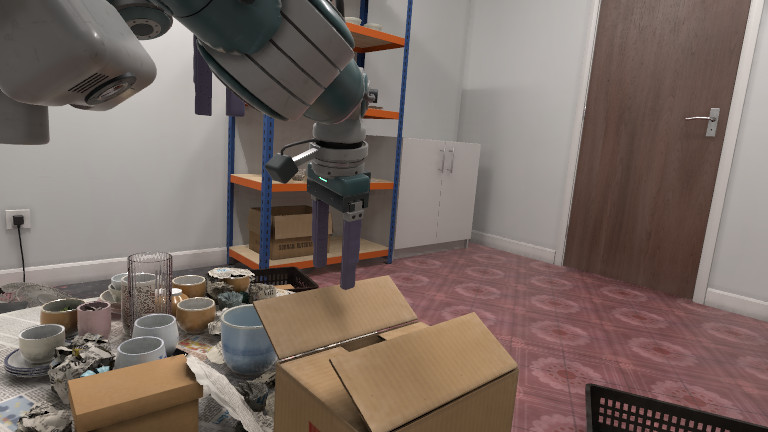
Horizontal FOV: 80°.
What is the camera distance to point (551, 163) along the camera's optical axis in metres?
3.199

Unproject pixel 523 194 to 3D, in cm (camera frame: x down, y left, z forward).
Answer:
(-16.0, -103.6, 337.7)

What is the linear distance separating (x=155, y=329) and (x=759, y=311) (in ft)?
9.413

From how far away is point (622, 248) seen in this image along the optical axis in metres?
2.876

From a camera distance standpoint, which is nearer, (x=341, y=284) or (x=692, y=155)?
(x=341, y=284)

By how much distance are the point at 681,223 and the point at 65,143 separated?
3225 millimetres

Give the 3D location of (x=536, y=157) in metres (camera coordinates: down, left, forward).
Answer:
(-0.422, -1.101, 3.282)

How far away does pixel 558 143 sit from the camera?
3152mm

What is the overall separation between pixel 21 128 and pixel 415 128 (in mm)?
3244

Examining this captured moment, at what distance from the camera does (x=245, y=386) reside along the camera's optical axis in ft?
2.062

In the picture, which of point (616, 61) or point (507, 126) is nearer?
point (616, 61)

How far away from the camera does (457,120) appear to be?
12.398 feet

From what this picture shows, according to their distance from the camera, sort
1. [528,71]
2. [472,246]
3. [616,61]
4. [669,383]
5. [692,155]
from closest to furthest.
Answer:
[669,383] → [692,155] → [616,61] → [528,71] → [472,246]

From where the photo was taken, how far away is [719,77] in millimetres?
2455

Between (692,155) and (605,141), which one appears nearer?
(692,155)

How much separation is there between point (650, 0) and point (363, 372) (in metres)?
3.100

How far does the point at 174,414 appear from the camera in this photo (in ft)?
1.720

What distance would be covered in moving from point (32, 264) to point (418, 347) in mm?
2243

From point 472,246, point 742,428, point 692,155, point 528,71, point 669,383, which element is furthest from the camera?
point 472,246

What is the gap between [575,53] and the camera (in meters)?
3.029

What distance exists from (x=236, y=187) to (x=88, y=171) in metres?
0.724

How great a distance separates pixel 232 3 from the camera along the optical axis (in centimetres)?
23.6

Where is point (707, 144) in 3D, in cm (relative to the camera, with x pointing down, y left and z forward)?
(-39.5, -178.7, 251.2)
